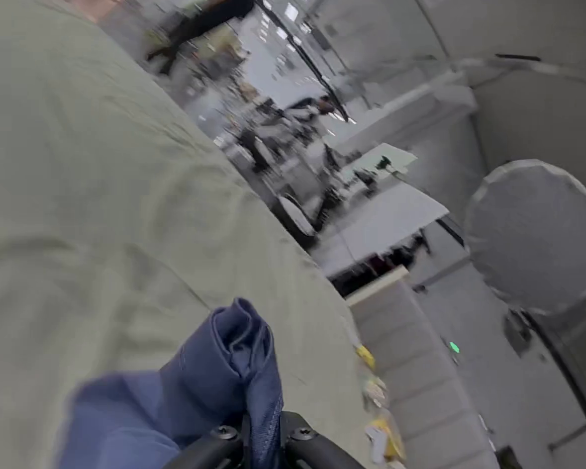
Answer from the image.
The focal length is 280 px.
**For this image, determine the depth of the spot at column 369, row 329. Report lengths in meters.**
In camera coordinates, the spot at column 369, row 329 has a depth of 1.3 metres.

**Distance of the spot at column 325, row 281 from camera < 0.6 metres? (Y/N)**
N

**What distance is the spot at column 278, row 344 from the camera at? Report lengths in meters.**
The spot at column 278, row 344 appears at a camera distance of 0.5 metres.

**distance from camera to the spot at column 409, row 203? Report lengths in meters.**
From the viewpoint of this photo, the spot at column 409, row 203 is 3.5 metres away.

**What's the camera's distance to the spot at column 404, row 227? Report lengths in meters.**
The distance from the camera to the spot at column 404, row 227 is 3.1 metres.

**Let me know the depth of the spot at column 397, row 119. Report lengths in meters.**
The spot at column 397, row 119 appears at a camera distance of 5.9 metres.

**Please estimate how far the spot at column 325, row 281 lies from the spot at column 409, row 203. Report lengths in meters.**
distance from the spot at column 325, row 281 to the spot at column 409, row 203 is roughly 2.6 metres

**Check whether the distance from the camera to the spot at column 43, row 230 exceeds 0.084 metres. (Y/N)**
Y

